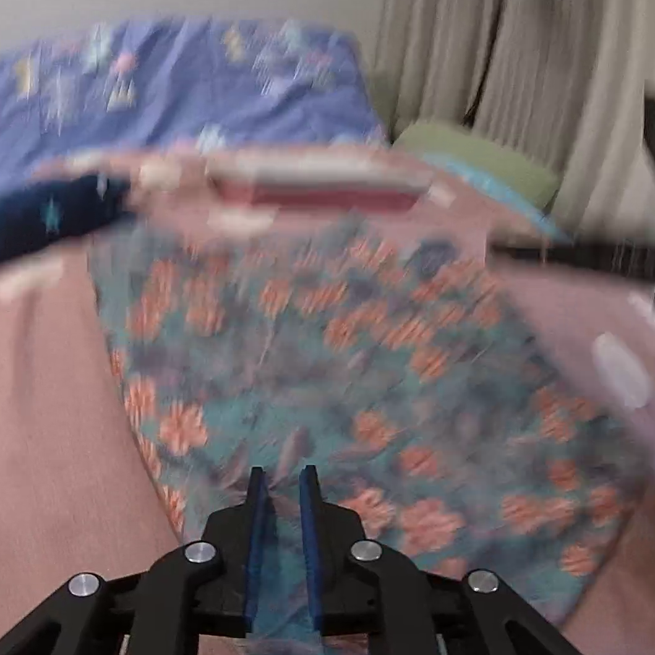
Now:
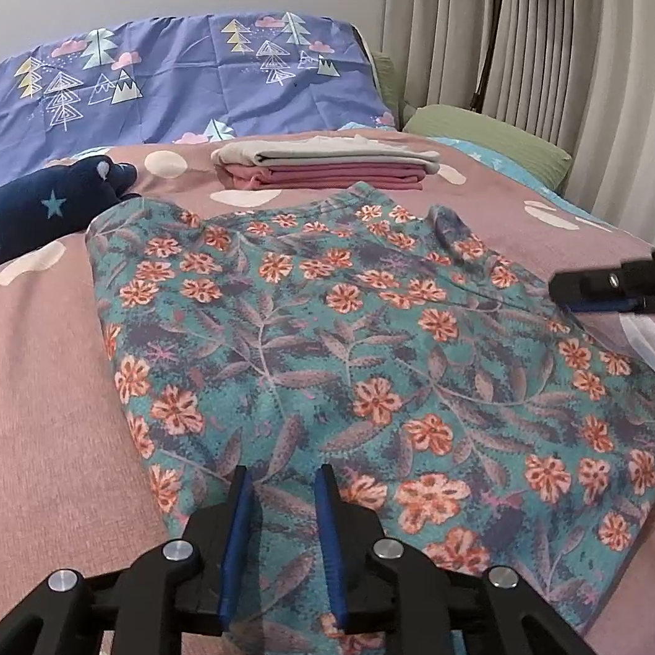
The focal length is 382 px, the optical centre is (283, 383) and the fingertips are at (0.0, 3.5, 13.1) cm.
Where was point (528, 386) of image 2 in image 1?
[506, 430]
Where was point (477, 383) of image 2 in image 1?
[463, 420]
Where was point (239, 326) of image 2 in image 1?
[242, 352]
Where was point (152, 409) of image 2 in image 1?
[160, 430]
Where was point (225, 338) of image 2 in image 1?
[228, 362]
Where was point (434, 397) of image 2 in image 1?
[427, 429]
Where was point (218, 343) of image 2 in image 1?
[221, 366]
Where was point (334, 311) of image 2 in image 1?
[330, 348]
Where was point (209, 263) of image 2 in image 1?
[211, 293]
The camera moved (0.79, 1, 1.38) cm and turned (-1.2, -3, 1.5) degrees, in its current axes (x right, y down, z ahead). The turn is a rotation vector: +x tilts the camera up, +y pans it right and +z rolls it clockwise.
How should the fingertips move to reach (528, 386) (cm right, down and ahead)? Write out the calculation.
Match in image 1: (506, 430)
Lens distortion: too large to triangulate
Depth by eye: about 13.7 cm
Right of the camera: about 10.3 cm
Down from the camera: about 0.1 cm
From the fingertips = (right, down, depth) - fingertips = (10.3, 0.1, 13.7) - (0.0, 3.5, 13.1) = (10.3, -3.4, 0.6) cm
Would closing now pinch that exact spot? no
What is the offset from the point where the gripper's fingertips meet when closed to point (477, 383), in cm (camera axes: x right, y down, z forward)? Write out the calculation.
Match in image 1: (463, 420)
Lens distortion: too large to triangulate
Depth by eye: about 14.1 cm
Right of the camera: about 7.9 cm
Down from the camera: about 0.0 cm
From the fingertips = (right, down, depth) - fingertips = (7.9, 0.0, 14.1) - (0.0, 3.5, 13.1) = (7.9, -3.5, 1.0) cm
Would closing now pinch that exact spot? no
